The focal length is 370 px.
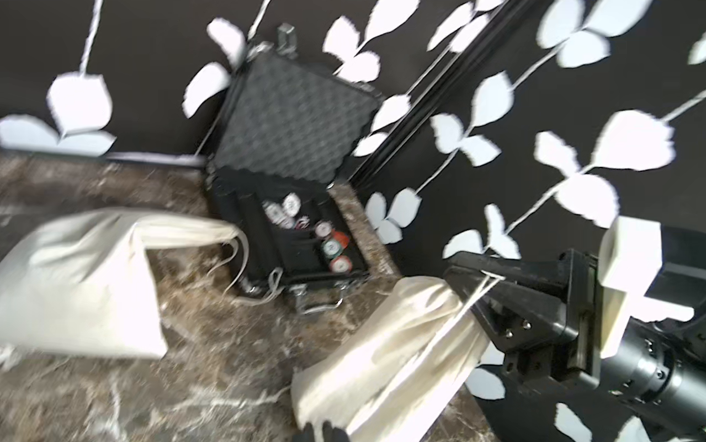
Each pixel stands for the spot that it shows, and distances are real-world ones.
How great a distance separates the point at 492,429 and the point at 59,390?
823mm

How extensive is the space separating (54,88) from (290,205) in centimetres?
39.5

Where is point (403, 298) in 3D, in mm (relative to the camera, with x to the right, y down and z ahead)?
(44, 65, 336)

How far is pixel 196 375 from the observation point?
0.43 meters

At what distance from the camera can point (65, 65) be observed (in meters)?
0.42

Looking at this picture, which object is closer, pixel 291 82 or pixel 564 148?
pixel 291 82

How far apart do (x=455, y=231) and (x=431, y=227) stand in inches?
2.31

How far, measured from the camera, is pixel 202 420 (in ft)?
1.32

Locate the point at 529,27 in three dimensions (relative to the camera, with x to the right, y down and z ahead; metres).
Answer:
(0.342, -0.354, 0.781)

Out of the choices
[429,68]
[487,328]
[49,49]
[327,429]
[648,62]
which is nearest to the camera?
[327,429]

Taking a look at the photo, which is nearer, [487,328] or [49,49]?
[487,328]

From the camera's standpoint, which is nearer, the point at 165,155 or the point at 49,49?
the point at 49,49

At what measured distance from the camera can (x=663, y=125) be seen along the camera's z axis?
0.66 m

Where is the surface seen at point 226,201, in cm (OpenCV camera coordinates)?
(-21.5, -3.1, 60.8)

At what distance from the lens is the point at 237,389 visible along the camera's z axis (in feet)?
1.48

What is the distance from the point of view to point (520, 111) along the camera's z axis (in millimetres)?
794

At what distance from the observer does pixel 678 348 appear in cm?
28.6

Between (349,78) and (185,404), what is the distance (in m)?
0.58

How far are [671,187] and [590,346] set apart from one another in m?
0.54

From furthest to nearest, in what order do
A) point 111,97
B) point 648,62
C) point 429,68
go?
point 429,68, point 648,62, point 111,97

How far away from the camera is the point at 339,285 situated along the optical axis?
0.66 metres

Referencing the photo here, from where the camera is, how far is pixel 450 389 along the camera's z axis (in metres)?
0.32

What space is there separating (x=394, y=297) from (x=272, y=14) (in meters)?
0.41
